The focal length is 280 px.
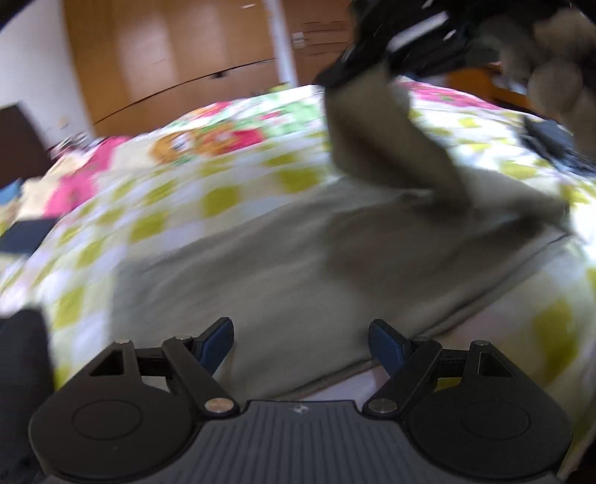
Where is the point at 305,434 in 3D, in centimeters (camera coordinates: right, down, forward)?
(0.1, 3.8, 5.0)

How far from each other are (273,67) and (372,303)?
2.381 m

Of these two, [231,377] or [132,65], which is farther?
[132,65]

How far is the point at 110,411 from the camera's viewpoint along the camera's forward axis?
0.048m

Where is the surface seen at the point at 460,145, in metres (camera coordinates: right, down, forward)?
(0.282, -0.196, 0.401)

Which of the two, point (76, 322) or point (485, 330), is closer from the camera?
point (485, 330)

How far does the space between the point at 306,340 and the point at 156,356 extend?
0.112 m

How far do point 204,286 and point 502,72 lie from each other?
5.675 feet

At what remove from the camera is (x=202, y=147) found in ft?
2.118

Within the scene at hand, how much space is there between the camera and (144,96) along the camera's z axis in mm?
1701

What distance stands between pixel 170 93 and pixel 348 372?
2357mm

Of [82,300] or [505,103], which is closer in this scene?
[82,300]

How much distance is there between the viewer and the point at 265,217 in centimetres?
29.7

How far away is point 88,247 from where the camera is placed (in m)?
0.347

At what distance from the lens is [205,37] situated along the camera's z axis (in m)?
1.573

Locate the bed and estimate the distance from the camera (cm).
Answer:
[231,194], 36.2 cm

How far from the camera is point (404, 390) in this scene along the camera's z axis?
0.212 feet

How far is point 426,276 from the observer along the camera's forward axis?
194 mm
